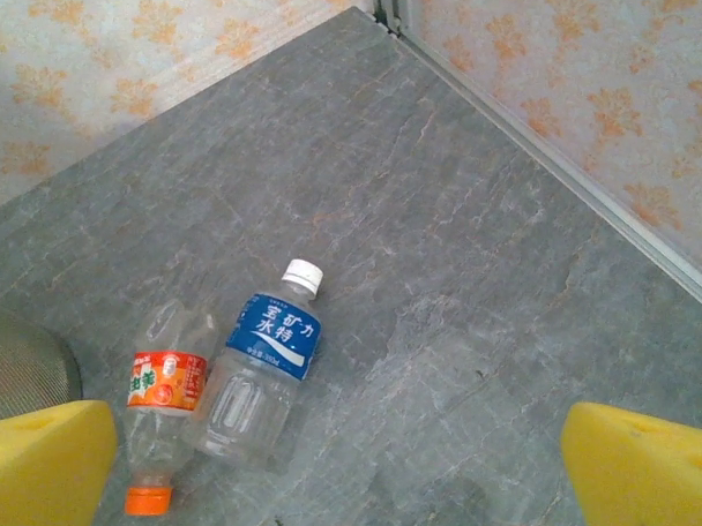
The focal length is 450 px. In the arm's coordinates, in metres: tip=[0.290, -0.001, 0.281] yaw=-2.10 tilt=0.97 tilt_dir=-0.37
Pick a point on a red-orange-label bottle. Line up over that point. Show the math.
Red-orange-label bottle: pixel (169, 401)
Spot straight below the gripper: (423, 476)
Error right in the picture ≈ -0.177 m
Error up in the picture ≈ 0.048 m
Picture right, in the arm's axes = (cos(yaw), sin(yaw)) = (cos(-2.10), sin(-2.10)) = (-0.505, -0.863)
Picture up, in the arm's axes = (-sin(yaw), cos(yaw)) = (0.863, -0.505)
Move = error right · picture right + error up · picture up = -0.177 · (-0.505, -0.863) + 0.048 · (0.863, -0.505) = (0.131, 0.129) m
New position = tip + move = (0.290, -0.001) + (0.131, 0.129) = (0.421, 0.128) m
Distance to move = √(0.131² + 0.129²) = 0.184 m
Already lined up (within 0.02 m)? 0.184 ≥ 0.02, so no
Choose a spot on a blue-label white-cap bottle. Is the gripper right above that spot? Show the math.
Blue-label white-cap bottle: pixel (259, 373)
Spot straight below the gripper: (423, 476)
Error right in the picture ≈ -0.108 m
Error up in the picture ≈ 0.066 m
Picture right, in the arm's axes = (cos(yaw), sin(yaw)) = (cos(-2.10), sin(-2.10)) = (-0.505, -0.863)
Picture up, in the arm's axes = (-sin(yaw), cos(yaw)) = (0.863, -0.505)
Move = error right · picture right + error up · picture up = -0.108 · (-0.505, -0.863) + 0.066 · (0.863, -0.505) = (0.111, 0.060) m
New position = tip + move = (0.290, -0.001) + (0.111, 0.060) = (0.401, 0.059) m
Distance to move = √(0.111² + 0.060²) = 0.126 m
Lined up (within 0.02 m)? 0.126 ≥ 0.02, so no
